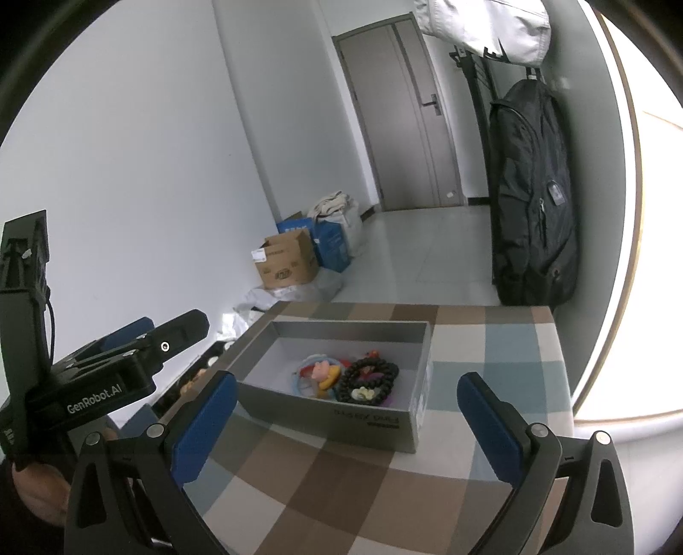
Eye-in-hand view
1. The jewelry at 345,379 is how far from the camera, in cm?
23.9 cm
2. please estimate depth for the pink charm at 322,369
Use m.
0.250 m
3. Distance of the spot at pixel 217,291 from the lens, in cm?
111.6 cm
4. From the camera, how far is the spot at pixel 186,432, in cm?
6.0 cm
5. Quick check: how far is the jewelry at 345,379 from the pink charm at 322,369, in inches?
1.0 in
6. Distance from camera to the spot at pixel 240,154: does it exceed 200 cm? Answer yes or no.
no
